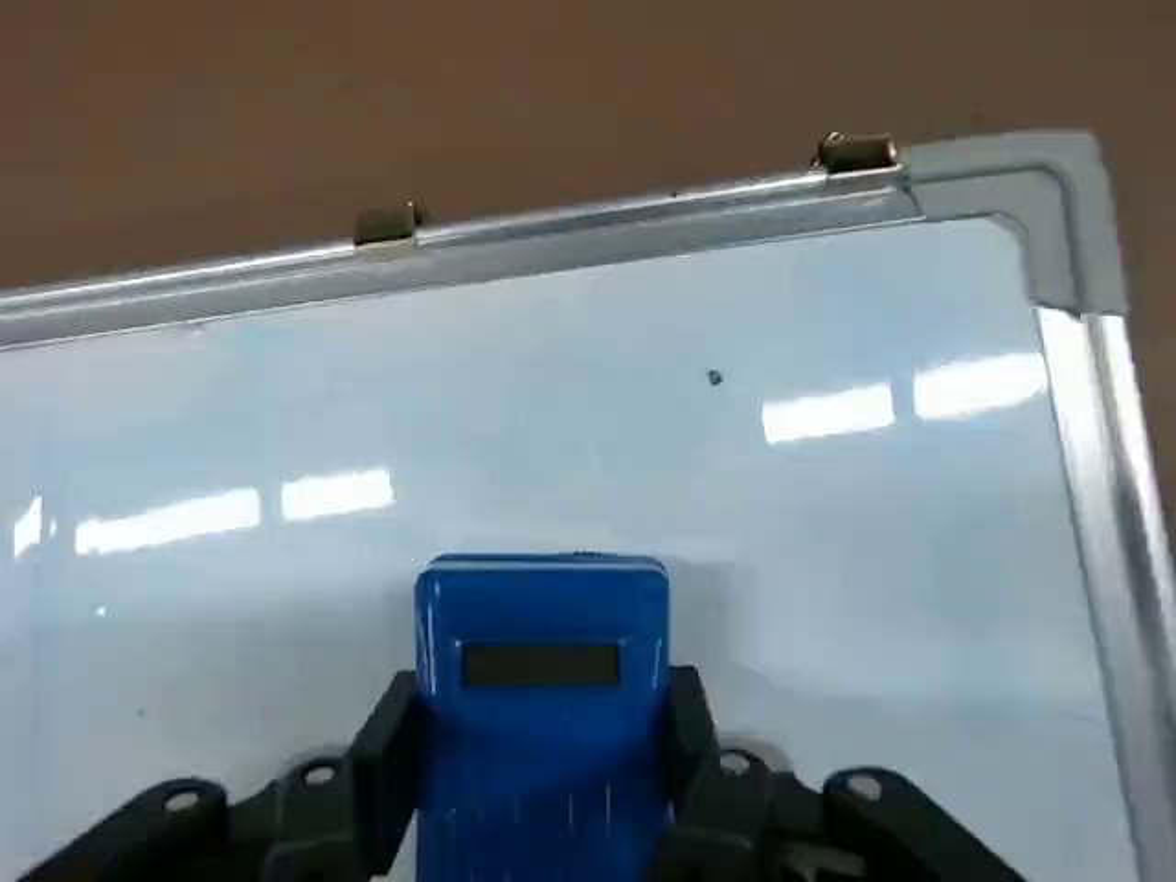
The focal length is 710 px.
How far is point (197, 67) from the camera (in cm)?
21.3
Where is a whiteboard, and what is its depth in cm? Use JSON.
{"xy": [805, 421], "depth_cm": 17.2}
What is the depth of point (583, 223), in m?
0.180
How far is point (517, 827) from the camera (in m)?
0.133
